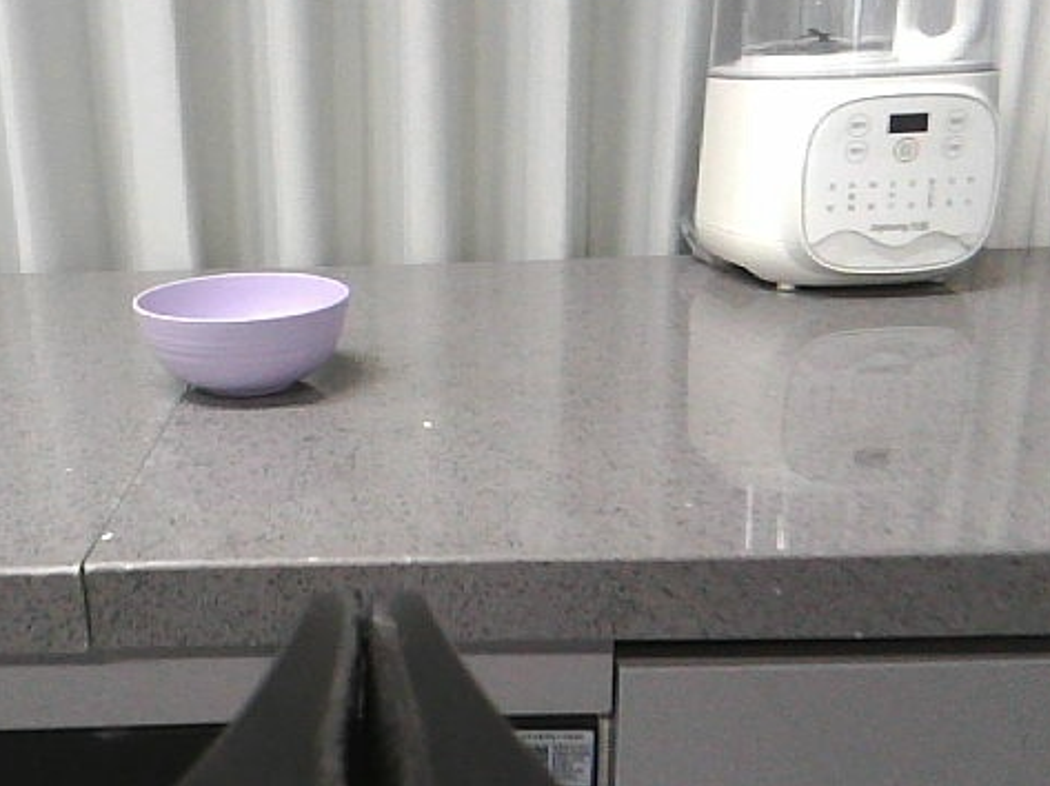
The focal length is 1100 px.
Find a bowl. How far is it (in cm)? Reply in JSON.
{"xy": [240, 331], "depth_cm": 61.9}
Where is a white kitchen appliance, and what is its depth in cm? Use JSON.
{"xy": [851, 123], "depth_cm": 80.5}
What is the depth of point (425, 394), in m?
0.666
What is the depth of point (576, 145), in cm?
104.0
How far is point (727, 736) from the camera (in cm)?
48.4
